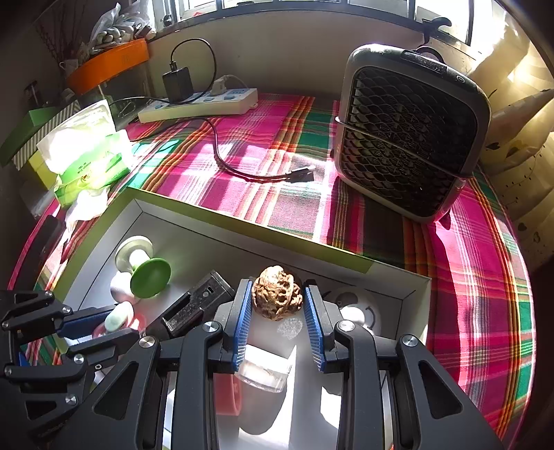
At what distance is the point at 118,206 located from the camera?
0.152m

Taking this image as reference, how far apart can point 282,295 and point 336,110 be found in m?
0.328

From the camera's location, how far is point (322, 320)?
3.23 inches

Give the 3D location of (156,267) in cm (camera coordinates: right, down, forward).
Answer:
(-7.7, 2.3, 12.2)

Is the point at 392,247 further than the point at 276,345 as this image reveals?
Yes

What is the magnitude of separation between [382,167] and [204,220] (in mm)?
137

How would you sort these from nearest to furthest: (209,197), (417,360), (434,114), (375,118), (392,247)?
(417,360), (434,114), (375,118), (392,247), (209,197)

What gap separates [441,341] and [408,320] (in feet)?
0.154

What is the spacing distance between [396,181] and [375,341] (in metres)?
0.121

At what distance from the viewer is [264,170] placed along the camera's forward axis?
0.208 metres

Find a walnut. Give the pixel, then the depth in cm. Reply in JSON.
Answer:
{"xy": [276, 293], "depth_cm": 10.5}

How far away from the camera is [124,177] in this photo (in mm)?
226

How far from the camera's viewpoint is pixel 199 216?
0.140m

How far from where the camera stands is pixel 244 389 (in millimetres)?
97

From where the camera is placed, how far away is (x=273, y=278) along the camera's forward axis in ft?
0.362

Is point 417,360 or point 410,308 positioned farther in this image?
point 410,308

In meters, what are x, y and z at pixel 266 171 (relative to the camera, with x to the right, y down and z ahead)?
(-0.009, -0.060, 0.207)

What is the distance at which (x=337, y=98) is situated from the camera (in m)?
0.350
